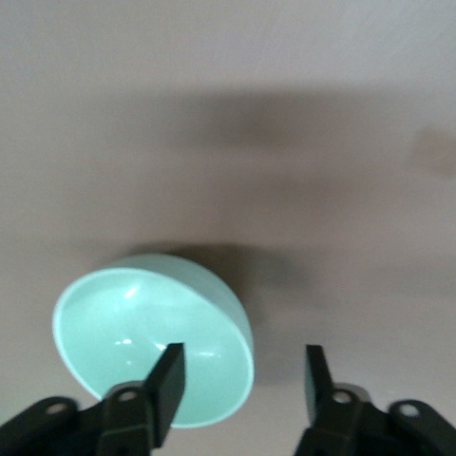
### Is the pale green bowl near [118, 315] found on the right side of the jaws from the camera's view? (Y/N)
N.

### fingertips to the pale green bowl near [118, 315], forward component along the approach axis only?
10.7 cm.

